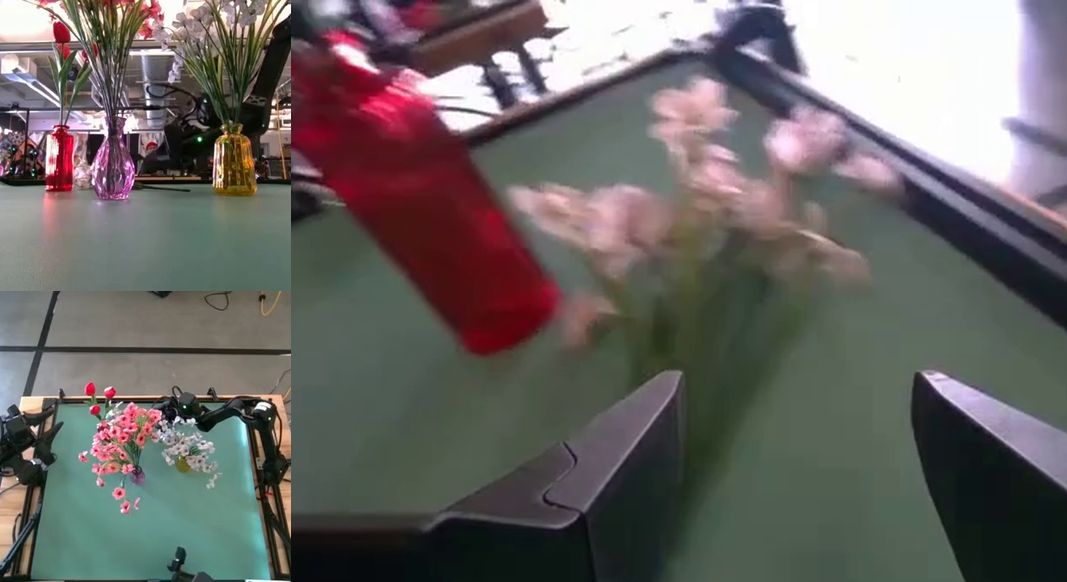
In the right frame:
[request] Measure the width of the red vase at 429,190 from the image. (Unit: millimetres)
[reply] Somewhere near 49 millimetres.
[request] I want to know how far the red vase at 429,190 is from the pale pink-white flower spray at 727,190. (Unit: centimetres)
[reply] Best guess: 11 centimetres.
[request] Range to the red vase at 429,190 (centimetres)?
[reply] The camera is 21 centimetres from the red vase at 429,190.
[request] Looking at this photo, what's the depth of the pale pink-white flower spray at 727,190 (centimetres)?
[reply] Roughly 23 centimetres.
